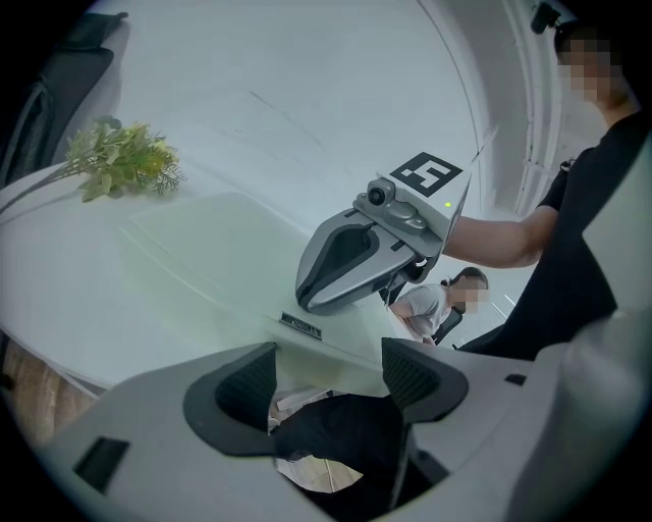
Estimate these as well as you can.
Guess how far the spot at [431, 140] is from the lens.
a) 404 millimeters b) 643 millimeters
b)
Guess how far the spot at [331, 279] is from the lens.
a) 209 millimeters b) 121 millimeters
b)
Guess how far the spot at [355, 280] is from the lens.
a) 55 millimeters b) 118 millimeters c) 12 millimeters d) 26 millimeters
b)
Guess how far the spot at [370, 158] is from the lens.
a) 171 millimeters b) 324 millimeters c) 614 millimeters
c)
